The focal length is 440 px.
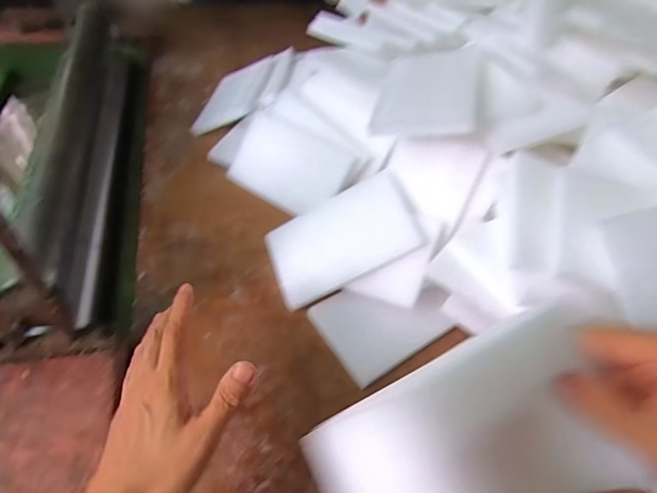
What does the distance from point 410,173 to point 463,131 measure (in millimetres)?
84

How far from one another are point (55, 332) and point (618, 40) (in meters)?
0.640

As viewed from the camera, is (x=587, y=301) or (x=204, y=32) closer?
(x=587, y=301)

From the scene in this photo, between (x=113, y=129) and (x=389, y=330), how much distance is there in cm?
57.5

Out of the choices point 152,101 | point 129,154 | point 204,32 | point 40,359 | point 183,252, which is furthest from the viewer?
point 204,32

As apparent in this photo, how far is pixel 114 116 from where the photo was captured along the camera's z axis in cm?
75.6

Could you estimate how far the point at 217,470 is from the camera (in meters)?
0.409

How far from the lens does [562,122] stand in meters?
0.462

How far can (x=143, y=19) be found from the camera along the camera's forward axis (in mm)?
903

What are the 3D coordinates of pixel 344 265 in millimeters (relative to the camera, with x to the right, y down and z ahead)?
(19, 23, 528)

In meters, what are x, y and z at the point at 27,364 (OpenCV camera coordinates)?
(-0.304, 0.119, 0.439)

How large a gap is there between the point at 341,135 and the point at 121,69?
20.46 inches

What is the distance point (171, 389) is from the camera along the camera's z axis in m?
0.314

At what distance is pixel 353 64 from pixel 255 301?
1.188 ft

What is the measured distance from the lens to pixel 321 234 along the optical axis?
1.779 feet

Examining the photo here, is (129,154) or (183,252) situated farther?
(129,154)

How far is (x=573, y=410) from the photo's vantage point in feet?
0.822

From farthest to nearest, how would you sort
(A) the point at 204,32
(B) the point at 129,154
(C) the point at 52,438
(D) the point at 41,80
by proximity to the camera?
(A) the point at 204,32
(D) the point at 41,80
(B) the point at 129,154
(C) the point at 52,438

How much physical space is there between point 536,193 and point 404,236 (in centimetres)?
15.6

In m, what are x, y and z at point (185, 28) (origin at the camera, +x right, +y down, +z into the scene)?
(-0.314, -0.479, 0.958)

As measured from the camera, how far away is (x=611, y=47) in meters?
0.448

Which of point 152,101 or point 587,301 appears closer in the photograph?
point 587,301

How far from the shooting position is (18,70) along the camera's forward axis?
33.81 inches
